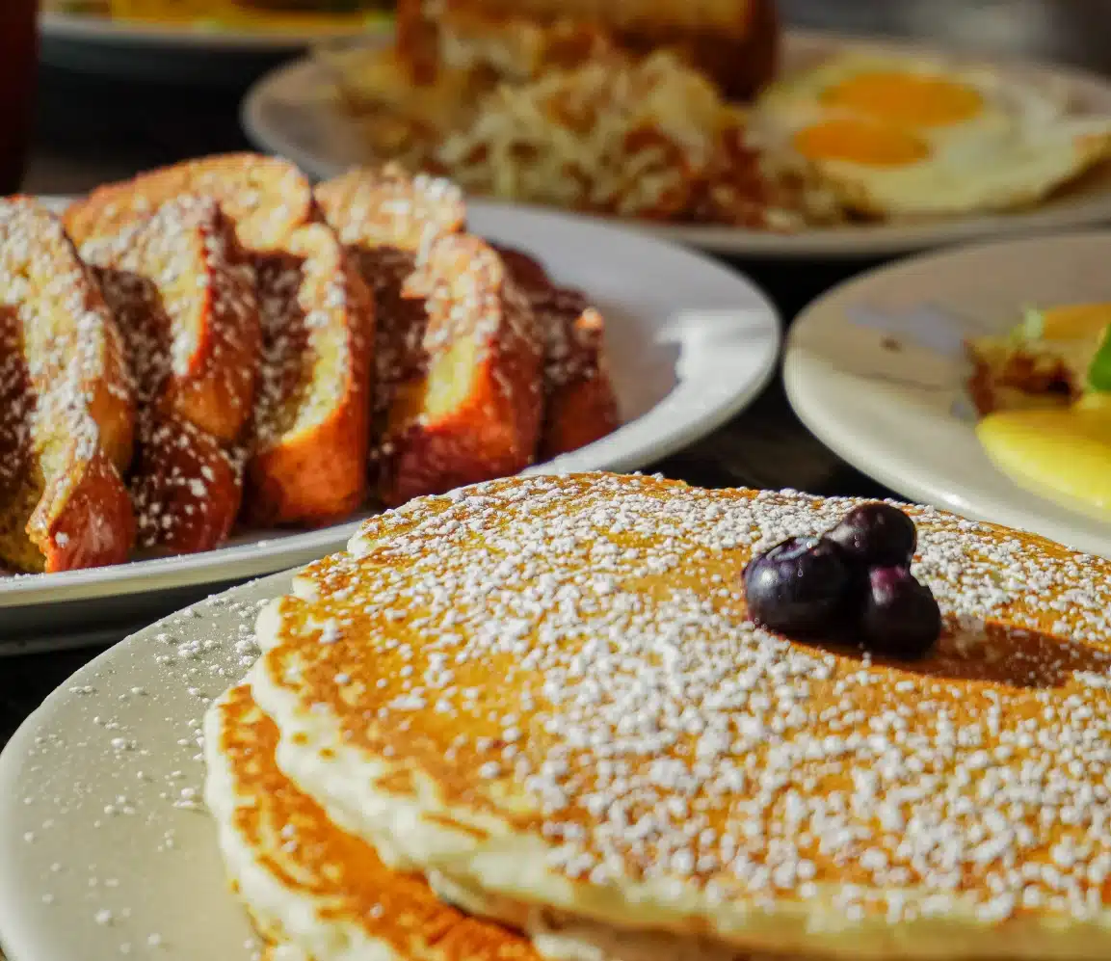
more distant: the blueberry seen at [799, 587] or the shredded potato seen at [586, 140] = the shredded potato
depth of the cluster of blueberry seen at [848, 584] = 34 cm
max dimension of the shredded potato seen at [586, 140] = 14 cm
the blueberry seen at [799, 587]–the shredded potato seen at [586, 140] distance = 32 cm
